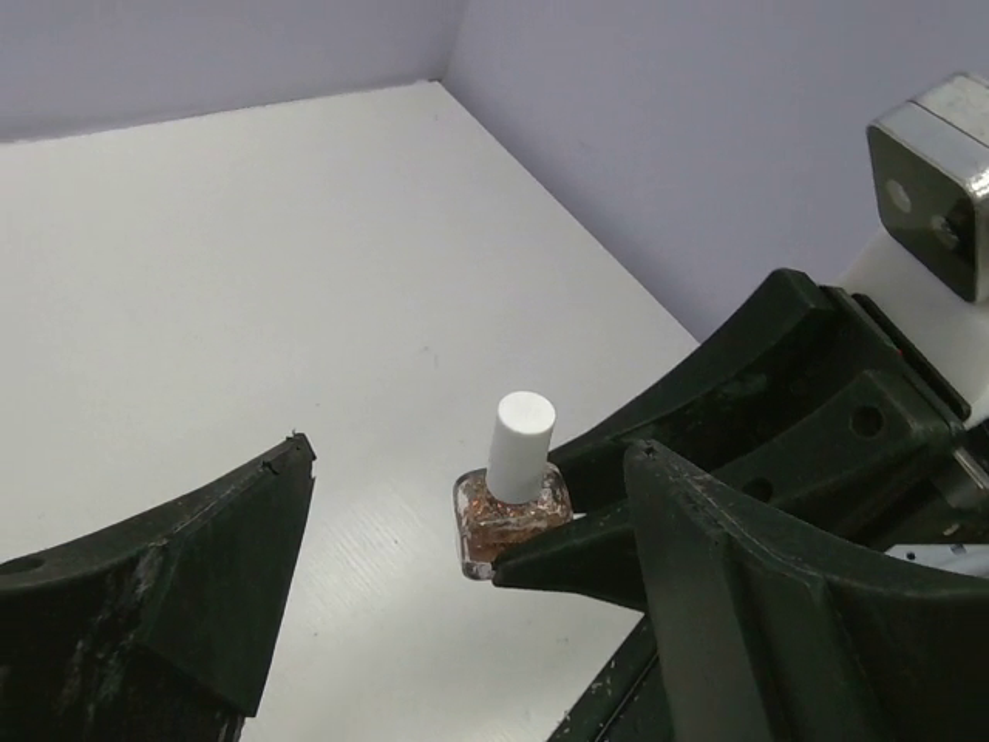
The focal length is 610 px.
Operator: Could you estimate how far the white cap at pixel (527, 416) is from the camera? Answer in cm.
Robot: The white cap at pixel (527, 416) sits about 15.6 centimetres away.
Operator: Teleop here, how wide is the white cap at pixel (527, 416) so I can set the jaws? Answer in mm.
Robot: It measures about 15 millimetres.
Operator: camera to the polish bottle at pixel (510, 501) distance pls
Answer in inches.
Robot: About 6.9 inches from the camera.
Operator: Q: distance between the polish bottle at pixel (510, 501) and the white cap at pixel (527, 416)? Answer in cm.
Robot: It's about 3.3 centimetres.
